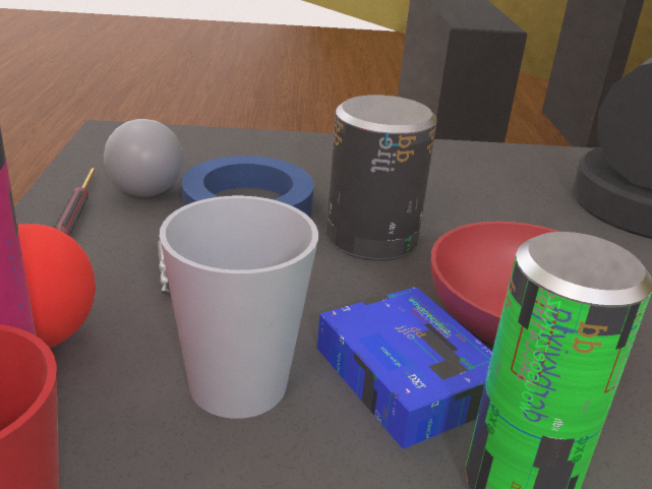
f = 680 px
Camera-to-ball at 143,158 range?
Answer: 21.6 inches
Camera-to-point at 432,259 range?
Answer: 17.7 inches
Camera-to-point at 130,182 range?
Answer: 21.9 inches
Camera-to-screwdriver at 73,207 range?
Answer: 21.2 inches
